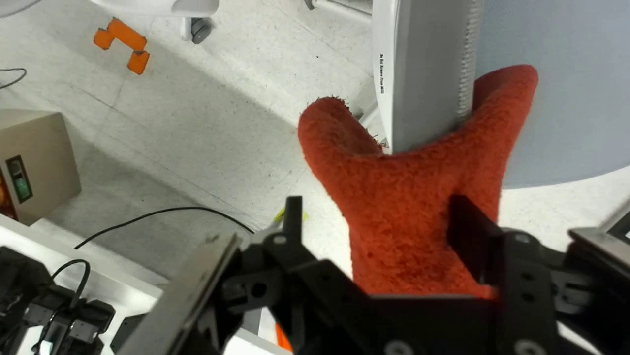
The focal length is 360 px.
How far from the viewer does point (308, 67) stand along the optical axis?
107.3 cm

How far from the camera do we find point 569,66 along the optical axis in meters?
0.56

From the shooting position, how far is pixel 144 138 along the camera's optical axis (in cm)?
114.2

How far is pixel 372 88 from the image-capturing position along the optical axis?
109.9 cm

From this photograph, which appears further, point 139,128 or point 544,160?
point 139,128

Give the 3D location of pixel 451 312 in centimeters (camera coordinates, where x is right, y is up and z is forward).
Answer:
(3.4, -3.4, 9.0)

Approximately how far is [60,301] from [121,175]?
73.3 cm

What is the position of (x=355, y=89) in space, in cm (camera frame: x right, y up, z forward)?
(12.4, 26.7, 109.9)

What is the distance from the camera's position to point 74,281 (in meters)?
0.56

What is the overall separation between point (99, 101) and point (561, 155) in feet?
3.91

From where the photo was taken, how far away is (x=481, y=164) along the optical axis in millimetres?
151

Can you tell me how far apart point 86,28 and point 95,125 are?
28.2 cm

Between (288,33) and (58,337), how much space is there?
2.882ft

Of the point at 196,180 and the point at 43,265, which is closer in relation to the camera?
the point at 43,265

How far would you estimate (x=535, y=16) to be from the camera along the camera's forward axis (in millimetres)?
536

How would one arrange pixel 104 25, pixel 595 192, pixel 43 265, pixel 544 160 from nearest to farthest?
pixel 43 265 → pixel 544 160 → pixel 104 25 → pixel 595 192

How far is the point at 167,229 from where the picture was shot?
49.24 inches

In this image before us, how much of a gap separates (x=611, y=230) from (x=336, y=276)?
1.60 m

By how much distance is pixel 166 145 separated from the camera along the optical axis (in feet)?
3.77

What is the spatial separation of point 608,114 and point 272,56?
0.81 m

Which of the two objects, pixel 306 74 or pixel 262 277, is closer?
pixel 262 277

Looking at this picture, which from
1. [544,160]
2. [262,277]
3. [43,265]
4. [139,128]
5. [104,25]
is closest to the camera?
[262,277]

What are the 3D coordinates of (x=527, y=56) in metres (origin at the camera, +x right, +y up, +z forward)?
(0.328, 0.186, 0.557)
